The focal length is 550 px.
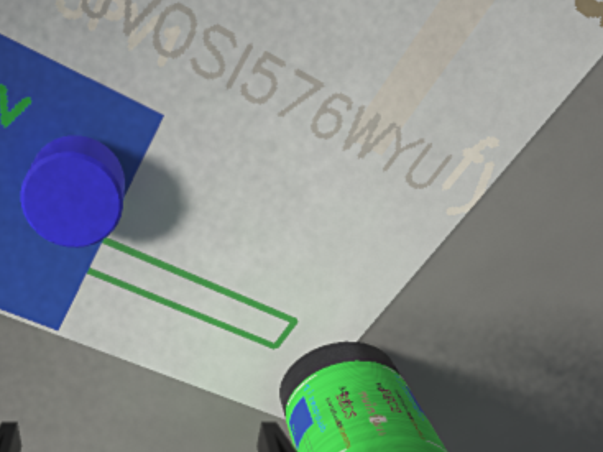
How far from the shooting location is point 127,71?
0.20 meters

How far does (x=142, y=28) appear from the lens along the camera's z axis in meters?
0.19

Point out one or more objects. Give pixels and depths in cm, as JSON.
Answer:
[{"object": "cylinder", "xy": [74, 191], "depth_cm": 18.5}]

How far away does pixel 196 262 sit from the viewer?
23.5 centimetres

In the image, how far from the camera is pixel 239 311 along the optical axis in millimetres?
252

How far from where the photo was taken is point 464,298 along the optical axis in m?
0.28

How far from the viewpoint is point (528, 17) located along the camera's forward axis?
0.747ft
